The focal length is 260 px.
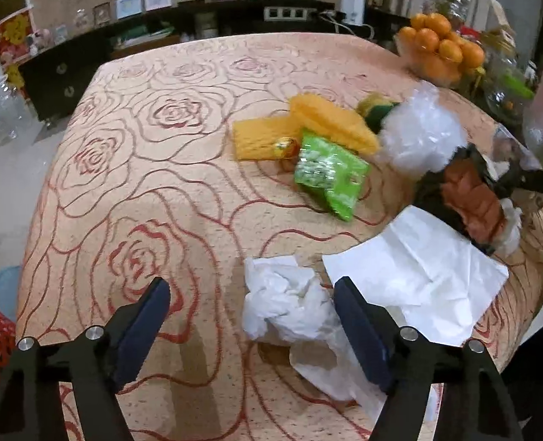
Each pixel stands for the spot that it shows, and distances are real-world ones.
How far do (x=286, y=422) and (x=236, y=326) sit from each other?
0.055 m

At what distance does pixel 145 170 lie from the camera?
0.623 ft

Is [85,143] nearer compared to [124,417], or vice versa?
[124,417]

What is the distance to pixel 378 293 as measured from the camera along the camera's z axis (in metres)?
0.124

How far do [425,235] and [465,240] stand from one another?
27 millimetres

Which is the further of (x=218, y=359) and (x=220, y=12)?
(x=220, y=12)

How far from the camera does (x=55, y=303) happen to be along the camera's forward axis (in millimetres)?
114

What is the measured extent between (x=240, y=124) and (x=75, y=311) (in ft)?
0.577

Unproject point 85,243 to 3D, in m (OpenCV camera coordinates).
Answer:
(-0.124, 0.016, 0.144)

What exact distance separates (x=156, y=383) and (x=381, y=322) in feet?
0.340

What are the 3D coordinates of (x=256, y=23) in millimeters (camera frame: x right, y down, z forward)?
(-53, -950, 1001)

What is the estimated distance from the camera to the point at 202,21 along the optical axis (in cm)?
105.9

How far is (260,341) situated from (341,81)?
33.8 centimetres

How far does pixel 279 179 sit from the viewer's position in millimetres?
188

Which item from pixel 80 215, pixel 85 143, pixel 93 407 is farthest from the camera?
pixel 85 143

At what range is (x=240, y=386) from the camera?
0.103 metres

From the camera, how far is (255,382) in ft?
0.344

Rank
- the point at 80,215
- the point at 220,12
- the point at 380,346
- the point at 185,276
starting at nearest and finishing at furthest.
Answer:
1. the point at 380,346
2. the point at 185,276
3. the point at 80,215
4. the point at 220,12

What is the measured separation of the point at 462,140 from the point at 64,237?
305mm

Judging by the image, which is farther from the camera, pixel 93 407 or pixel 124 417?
pixel 124 417

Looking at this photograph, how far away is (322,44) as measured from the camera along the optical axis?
46.1 cm

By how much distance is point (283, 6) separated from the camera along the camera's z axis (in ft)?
3.229

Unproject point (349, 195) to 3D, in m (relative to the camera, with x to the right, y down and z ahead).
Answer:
(0.051, -0.016, 0.167)
